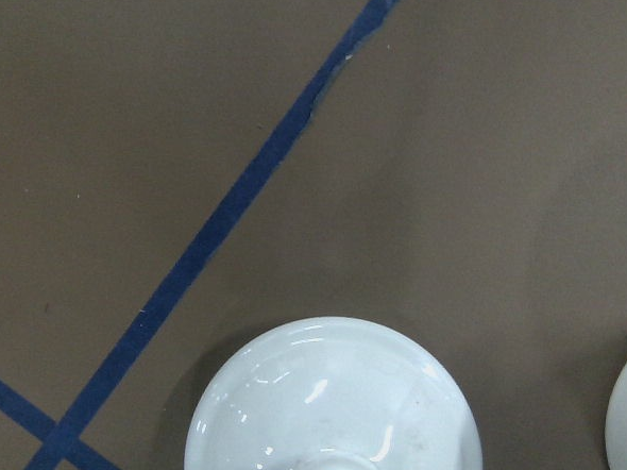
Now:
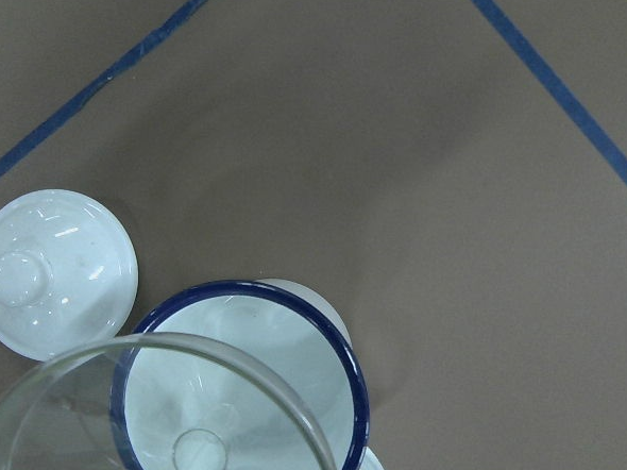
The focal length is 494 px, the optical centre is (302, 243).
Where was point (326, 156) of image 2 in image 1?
out of view
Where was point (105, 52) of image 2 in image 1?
[342, 17]
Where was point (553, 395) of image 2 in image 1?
out of view
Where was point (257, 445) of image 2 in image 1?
out of view
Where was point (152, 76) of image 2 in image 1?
[433, 36]
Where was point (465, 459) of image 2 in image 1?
out of view
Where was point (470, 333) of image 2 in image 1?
out of view
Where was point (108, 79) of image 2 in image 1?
[360, 59]
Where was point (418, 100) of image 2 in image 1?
out of view
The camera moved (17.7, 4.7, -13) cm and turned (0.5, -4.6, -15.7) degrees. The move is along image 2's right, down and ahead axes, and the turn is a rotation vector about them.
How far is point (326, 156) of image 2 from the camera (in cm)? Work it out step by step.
Same point in image 1: out of view, so can't triangulate
Depth by eye ≈ 30.0 cm
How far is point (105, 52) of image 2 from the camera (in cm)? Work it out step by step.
Same point in image 1: (342, 17)
Lens distortion: small
Corrected for the turn = (342, 17) rotated by (-0.5, 4.6, 15.7) degrees = (442, 44)
Shift in x = 442 - 105 = 337 px
Pixels from centre = 442 - 302 = 140 px
Depth = (focal length · move right - pixels from centre · move ahead) / shift = (494 · 17.7 - 140 · (-13)) / 337 = (8743.8 - (-1820)) / 337 = 10563.8 / 337 = 31.3 cm
